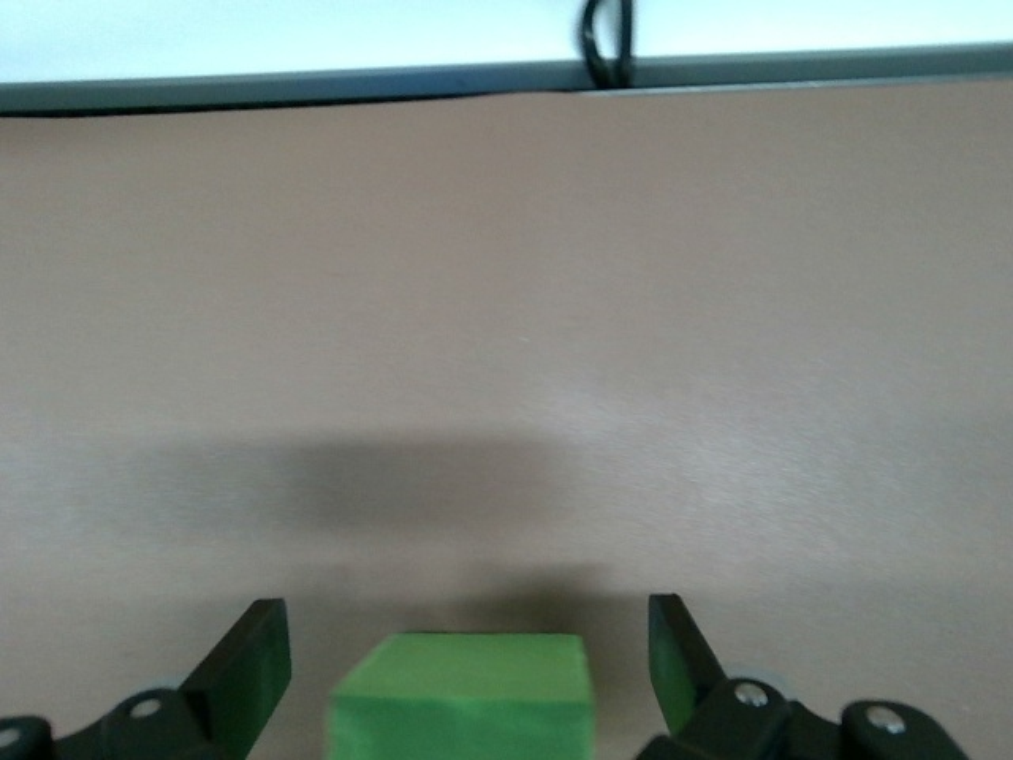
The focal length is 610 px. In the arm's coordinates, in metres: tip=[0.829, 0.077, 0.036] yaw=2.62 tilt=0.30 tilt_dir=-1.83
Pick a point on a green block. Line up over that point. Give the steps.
Green block: at (431, 695)
Where the gripper would land: (486, 584)
Error right in the picture ≈ -0.005 m
Error up in the picture ≈ -0.014 m
Picture right, in the arm's axes = (cos(yaw), sin(yaw)) = (cos(2.62), sin(2.62)) = (-0.867, 0.498)
Picture up, in the arm's axes = (-sin(yaw), cos(yaw)) = (-0.498, -0.867)
Move = error right × picture right + error up × picture up = -0.005 × (-0.867, 0.498) + (-0.014) × (-0.498, -0.867) = (0.011, 0.010) m
Goal = tip + move = (0.829, 0.077) + (0.011, 0.010) = (0.840, 0.087) m
Distance to move = √(0.011² + 0.010²) = 0.015 m
Lined up already (within 0.02 m)? 0.015 < 0.02, so yes
